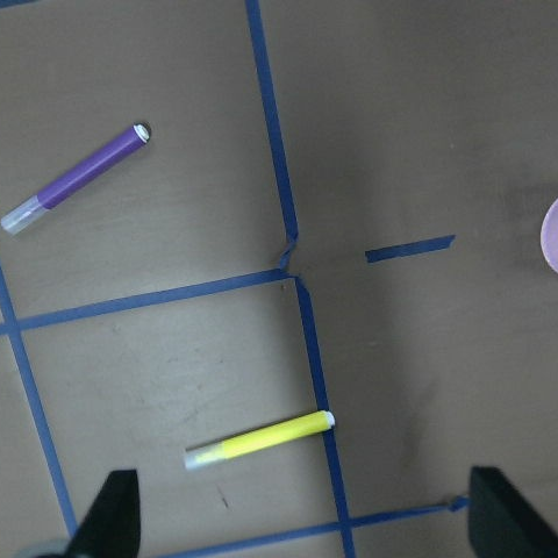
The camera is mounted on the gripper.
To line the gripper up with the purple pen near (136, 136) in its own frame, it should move 10.9 centimeters to the left and 14.0 centimeters up.
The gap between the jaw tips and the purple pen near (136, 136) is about 31.3 centimeters.
